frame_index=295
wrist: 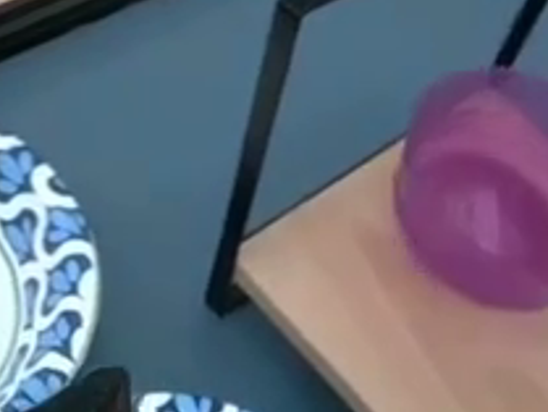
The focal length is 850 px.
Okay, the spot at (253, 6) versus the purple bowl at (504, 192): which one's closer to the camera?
purple bowl at (504, 192)
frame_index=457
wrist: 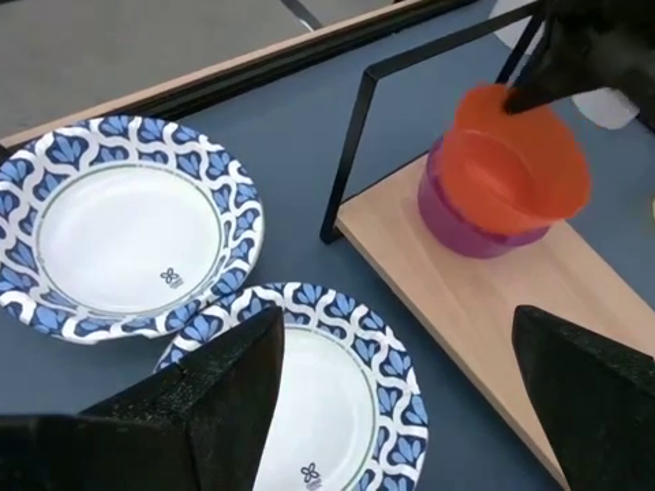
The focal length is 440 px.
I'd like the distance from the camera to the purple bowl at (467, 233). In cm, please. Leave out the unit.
34.3
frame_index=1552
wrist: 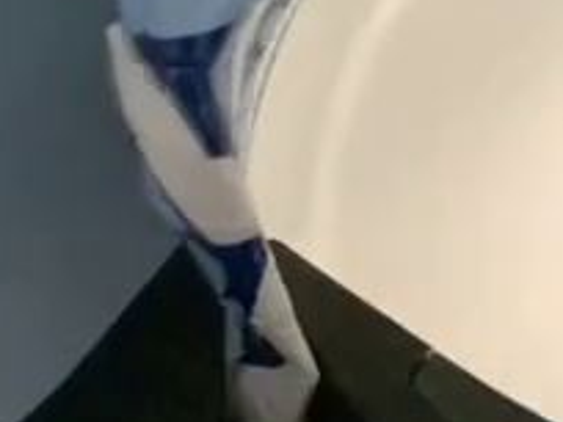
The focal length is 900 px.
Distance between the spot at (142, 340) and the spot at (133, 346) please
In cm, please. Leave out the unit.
0.1
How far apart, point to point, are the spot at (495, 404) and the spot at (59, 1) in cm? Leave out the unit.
7.3
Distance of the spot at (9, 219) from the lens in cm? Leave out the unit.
12.3
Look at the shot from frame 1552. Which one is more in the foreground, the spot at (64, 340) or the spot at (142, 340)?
spot at (142, 340)
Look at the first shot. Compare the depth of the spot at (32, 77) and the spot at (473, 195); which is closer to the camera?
spot at (473, 195)
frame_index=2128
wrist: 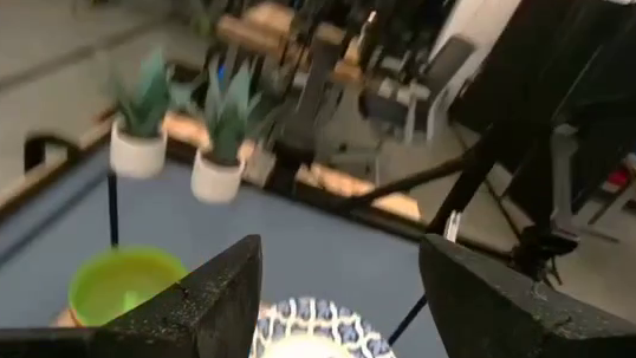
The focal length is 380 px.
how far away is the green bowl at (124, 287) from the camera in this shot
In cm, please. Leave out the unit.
43.4
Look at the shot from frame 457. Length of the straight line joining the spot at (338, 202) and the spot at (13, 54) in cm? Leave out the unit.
159.6
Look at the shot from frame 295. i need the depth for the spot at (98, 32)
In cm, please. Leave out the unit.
49.6
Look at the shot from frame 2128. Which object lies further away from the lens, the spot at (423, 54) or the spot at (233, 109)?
spot at (423, 54)
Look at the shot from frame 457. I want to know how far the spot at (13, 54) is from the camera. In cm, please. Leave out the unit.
146.2
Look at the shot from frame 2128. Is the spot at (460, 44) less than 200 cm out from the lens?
No.
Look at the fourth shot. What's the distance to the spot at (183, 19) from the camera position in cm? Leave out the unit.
461.8
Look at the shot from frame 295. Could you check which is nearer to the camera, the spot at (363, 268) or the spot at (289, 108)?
spot at (363, 268)
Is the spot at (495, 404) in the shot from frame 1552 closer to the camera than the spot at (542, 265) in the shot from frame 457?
Yes.
